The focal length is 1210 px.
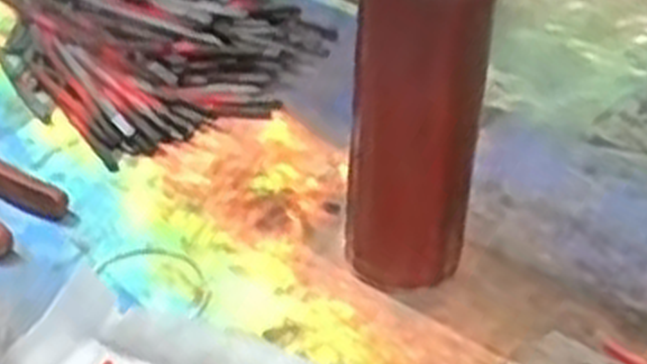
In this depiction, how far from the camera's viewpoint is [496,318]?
59.7cm

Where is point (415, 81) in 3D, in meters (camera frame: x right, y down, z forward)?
(0.041, -0.045, 0.556)

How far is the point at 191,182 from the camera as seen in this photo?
2.201ft

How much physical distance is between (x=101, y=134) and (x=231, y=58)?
0.10 m

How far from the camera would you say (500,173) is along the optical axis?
0.68m

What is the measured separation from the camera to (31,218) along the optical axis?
25.05 inches

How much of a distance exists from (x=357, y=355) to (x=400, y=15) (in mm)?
157

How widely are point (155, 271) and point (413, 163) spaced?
0.460ft

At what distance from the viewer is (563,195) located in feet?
2.23

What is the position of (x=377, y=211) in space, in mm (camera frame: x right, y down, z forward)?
(26, 15, 598)

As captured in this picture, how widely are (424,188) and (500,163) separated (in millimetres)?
113

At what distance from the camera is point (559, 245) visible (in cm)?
64.0

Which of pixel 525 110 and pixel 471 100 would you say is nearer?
pixel 471 100

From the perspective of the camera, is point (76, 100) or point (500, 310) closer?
point (500, 310)

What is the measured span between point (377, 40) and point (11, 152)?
0.27 meters

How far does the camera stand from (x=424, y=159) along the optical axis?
0.58 m

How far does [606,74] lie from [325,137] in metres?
0.19

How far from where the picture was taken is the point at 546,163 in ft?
2.28

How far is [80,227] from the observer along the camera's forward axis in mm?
634

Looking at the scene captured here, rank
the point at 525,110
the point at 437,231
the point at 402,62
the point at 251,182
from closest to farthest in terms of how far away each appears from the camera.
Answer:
the point at 402,62
the point at 437,231
the point at 251,182
the point at 525,110

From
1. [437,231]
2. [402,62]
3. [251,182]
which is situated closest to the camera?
[402,62]

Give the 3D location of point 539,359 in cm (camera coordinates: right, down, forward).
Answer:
(9.9, 8.1, 57.0)
